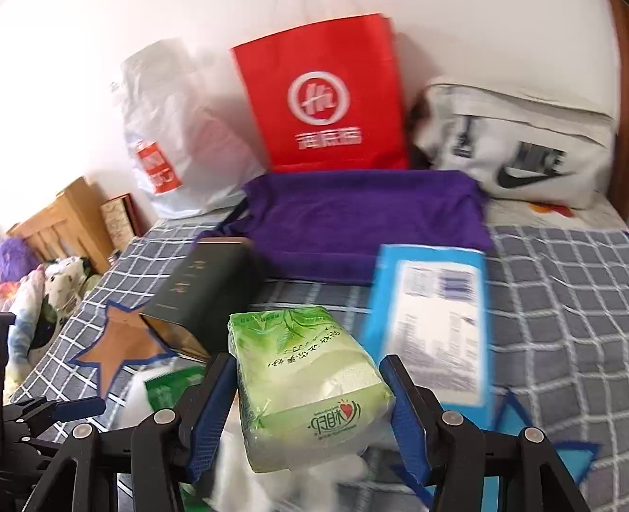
the green tissue pack near (310, 389) or pixel (65, 336) in front: The green tissue pack near (310, 389).
closer to camera (pixel (454, 420) vs pixel (476, 387)): Pixel (454, 420).
measured depth of pixel (375, 110): 378 millimetres.
distance between the green tissue pack near (310, 389) and pixel (525, 401): 193 millimetres.
nearest pick (pixel (270, 287), pixel (525, 401)): Pixel (525, 401).
distance from camera to pixel (181, 58): 346 millimetres.
